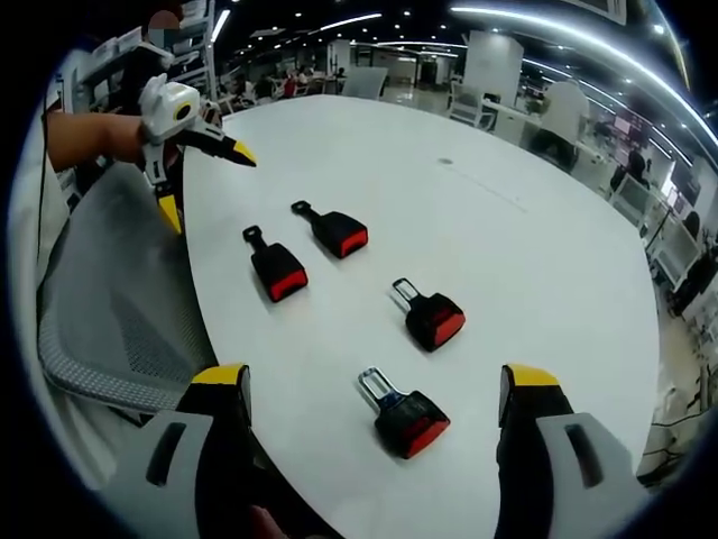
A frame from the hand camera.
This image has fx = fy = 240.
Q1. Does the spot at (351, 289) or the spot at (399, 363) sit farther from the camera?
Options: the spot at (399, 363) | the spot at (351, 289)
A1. the spot at (351, 289)

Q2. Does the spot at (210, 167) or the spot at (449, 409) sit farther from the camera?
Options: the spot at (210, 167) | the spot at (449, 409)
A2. the spot at (210, 167)

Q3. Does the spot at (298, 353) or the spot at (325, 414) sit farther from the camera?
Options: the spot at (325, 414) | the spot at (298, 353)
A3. the spot at (298, 353)

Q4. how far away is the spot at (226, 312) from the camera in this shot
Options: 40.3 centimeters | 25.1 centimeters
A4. 25.1 centimeters

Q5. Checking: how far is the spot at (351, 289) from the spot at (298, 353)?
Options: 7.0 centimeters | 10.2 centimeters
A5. 10.2 centimeters

